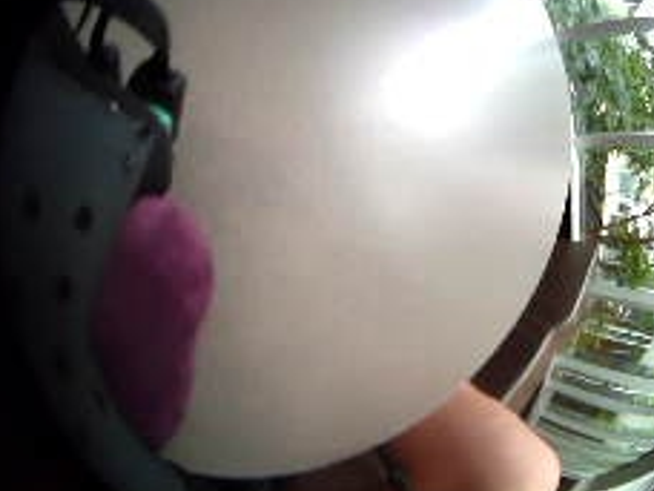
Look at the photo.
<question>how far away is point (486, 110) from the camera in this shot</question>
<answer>9.0 centimetres.</answer>
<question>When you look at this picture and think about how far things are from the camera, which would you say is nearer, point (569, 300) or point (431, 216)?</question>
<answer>Point (431, 216).</answer>
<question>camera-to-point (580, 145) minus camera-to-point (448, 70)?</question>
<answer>54.9 centimetres.</answer>
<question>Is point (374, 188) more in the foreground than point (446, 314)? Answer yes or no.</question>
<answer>Yes.</answer>
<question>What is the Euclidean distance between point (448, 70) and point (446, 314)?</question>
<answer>13.8 centimetres.</answer>
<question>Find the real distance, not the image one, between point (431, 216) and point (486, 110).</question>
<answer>8.3 centimetres.</answer>
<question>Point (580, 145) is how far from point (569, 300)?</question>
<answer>107.5 centimetres.</answer>
